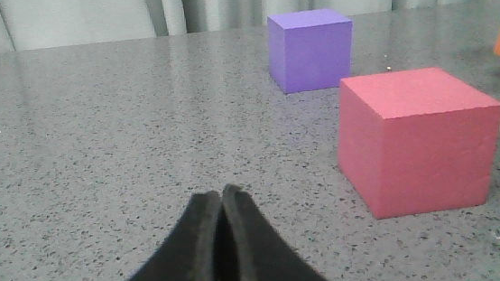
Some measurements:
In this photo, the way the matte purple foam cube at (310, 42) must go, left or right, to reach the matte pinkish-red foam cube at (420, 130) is right.
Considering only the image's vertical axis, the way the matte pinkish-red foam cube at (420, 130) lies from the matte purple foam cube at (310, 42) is down.
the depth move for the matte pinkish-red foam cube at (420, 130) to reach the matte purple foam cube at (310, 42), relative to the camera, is farther
